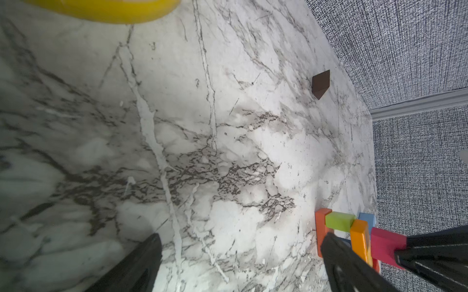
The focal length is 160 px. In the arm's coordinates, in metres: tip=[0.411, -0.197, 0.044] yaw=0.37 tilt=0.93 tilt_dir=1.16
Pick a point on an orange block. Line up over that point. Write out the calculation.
Orange block: pixel (322, 229)
Where the gripper would land: (204, 228)
Error right in the image ≈ 0.186 m
Error up in the image ≈ -0.036 m
Image right, in the arm's axes = (cos(yaw), sin(yaw)) = (cos(0.37), sin(0.37)) = (0.932, 0.362)
Image up, in the arm's axes = (-sin(yaw), cos(yaw)) = (-0.362, 0.932)
Move = error right · image right + error up · image up = 0.186 · (0.932, 0.362) + (-0.036) · (-0.362, 0.932) = (0.186, 0.034) m
New position = tip + move = (0.411, -0.197) + (0.186, 0.034) = (0.597, -0.163) m
Length of the move = √(0.186² + 0.034²) = 0.189 m
Lined up already (within 0.02 m)? 0.189 ≥ 0.02, so no
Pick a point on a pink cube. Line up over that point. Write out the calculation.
Pink cube: pixel (387, 241)
Where the gripper would land: (204, 228)
Error right in the image ≈ 0.180 m
Error up in the image ≈ -0.032 m
Image right, in the arm's axes = (cos(yaw), sin(yaw)) = (cos(0.37), sin(0.37)) = (0.932, 0.362)
Image up, in the arm's axes = (-sin(yaw), cos(yaw)) = (-0.362, 0.932)
Move = error right · image right + error up · image up = 0.180 · (0.932, 0.362) + (-0.032) · (-0.362, 0.932) = (0.179, 0.035) m
New position = tip + move = (0.411, -0.197) + (0.179, 0.035) = (0.590, -0.162) m
Length of the move = √(0.179² + 0.035²) = 0.182 m
Lined up already (within 0.02 m)? 0.182 ≥ 0.02, so no
